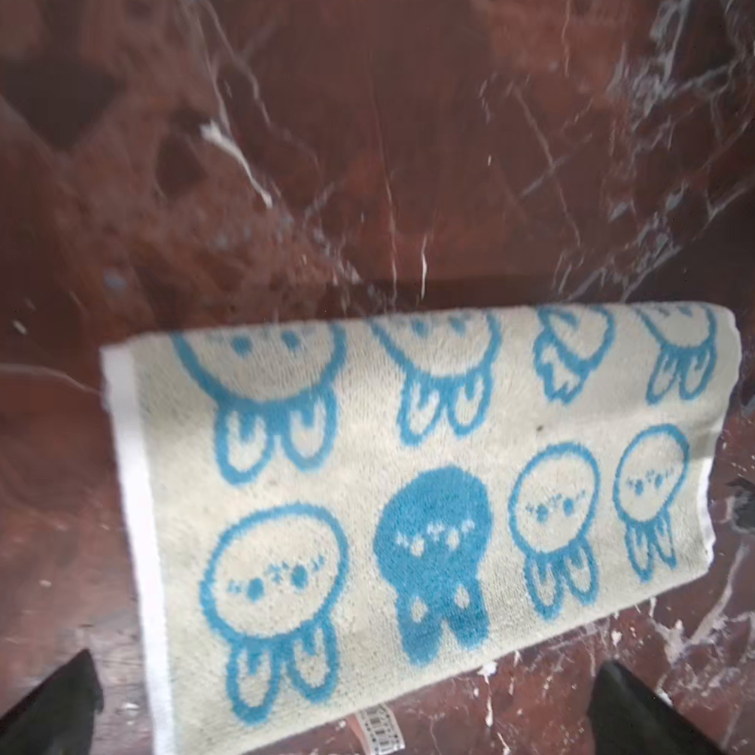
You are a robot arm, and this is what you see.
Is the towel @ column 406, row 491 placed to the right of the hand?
Yes
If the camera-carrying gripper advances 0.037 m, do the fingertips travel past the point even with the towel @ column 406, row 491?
No
